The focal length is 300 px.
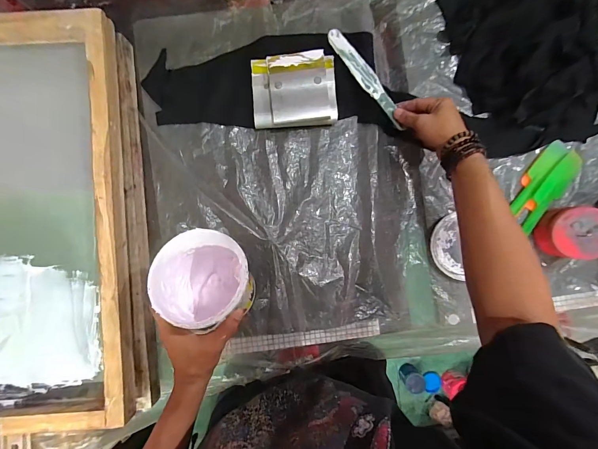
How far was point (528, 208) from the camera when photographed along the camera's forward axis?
58.4cm

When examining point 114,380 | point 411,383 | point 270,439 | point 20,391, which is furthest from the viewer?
point 411,383

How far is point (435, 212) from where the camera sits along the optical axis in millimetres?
582

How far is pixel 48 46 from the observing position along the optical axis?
19.92 inches

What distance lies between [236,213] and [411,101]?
0.370 m

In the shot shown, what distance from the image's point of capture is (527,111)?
55.4 cm

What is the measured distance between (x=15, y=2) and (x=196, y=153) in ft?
1.449

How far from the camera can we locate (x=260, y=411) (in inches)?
13.64

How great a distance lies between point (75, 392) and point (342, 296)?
1.602 feet

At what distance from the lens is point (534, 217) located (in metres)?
0.581

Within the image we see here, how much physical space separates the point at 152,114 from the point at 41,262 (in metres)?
0.319

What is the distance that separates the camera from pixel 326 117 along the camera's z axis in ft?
1.763

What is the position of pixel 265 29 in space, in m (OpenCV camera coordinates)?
(-0.065, -0.374, 0.582)

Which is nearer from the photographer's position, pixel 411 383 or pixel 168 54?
pixel 168 54

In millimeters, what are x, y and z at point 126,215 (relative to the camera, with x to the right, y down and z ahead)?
(-296, -15, 521)

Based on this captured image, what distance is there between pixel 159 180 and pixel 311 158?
0.291m

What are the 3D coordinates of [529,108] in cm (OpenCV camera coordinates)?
(41.8, -21.0, 55.1)

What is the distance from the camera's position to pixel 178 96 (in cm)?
57.2

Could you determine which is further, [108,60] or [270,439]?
[108,60]

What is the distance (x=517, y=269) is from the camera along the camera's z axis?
1.177 ft

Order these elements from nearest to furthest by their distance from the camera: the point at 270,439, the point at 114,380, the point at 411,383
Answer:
1. the point at 270,439
2. the point at 114,380
3. the point at 411,383

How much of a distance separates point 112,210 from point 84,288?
150 mm

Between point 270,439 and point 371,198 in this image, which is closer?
point 270,439
